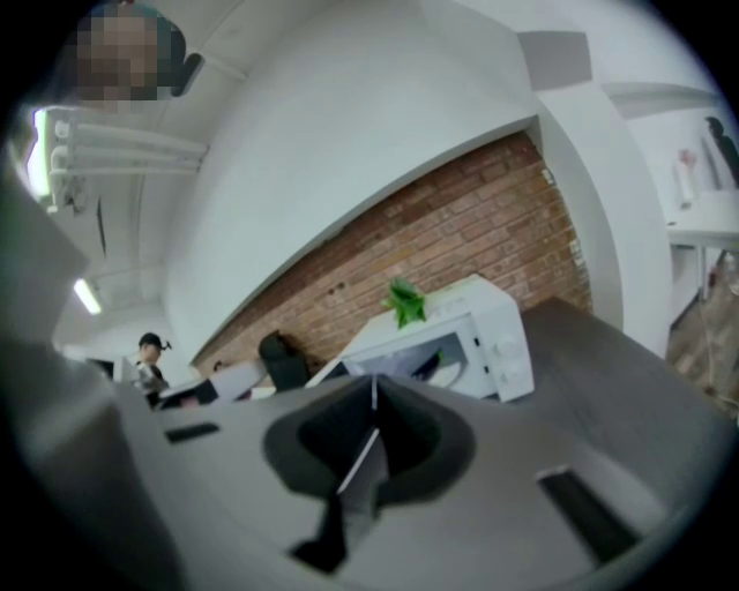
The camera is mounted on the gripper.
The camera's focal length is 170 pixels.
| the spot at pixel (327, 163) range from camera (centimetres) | 58.8 |
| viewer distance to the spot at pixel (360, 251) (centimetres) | 76.4 |
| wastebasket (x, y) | No wastebasket visible. |
